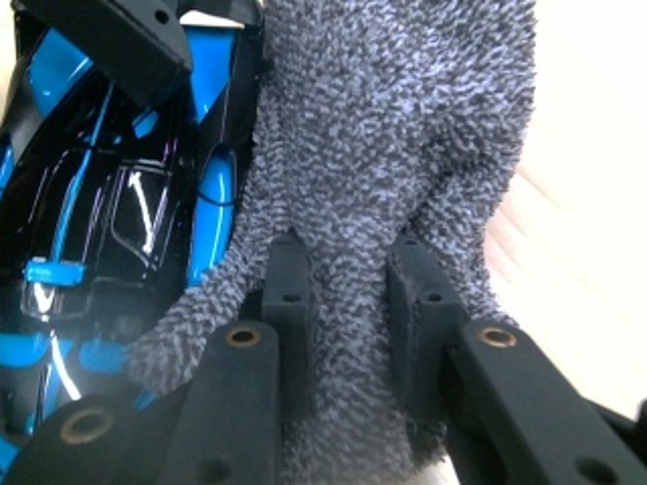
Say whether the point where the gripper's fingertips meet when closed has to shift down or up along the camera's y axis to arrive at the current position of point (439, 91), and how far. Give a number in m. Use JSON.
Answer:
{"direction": "up", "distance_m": 0.033}

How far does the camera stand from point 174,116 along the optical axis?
0.11m

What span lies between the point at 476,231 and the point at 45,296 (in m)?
0.09

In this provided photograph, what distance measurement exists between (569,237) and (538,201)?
0.044 feet

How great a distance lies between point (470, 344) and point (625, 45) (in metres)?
0.16

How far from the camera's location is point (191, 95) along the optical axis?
0.371 ft

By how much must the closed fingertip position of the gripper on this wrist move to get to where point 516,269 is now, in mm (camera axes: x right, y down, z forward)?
(50, 1, 12)

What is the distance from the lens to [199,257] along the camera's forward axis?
0.10m

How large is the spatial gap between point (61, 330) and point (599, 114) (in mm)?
168

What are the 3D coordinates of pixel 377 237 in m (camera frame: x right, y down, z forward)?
(0.009, -0.001, 0.078)

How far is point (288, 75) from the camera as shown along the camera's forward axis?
0.09 metres

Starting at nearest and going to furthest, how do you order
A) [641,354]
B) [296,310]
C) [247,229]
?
1. [296,310]
2. [247,229]
3. [641,354]

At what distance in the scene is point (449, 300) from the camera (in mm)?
67

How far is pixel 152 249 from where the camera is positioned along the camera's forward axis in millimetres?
99

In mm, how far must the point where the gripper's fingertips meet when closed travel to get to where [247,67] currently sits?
60

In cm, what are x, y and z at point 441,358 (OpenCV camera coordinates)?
(1.8, 1.8, 6.7)

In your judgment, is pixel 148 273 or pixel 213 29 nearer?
pixel 148 273

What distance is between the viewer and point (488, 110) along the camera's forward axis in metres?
0.08

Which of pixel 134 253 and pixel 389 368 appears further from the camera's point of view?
pixel 134 253

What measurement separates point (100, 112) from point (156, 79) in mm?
18

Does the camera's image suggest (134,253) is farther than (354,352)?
Yes

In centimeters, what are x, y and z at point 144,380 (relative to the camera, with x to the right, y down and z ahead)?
(-3.0, 2.3, 7.2)

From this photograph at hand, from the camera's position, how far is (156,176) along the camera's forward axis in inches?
4.06

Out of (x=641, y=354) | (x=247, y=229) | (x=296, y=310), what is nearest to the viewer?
(x=296, y=310)

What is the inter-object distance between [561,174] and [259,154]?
95 millimetres

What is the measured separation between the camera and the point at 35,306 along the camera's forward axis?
0.09 m

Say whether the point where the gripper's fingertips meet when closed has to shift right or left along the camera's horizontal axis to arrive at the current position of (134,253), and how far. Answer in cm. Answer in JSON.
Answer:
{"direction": "left", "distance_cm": 4.6}
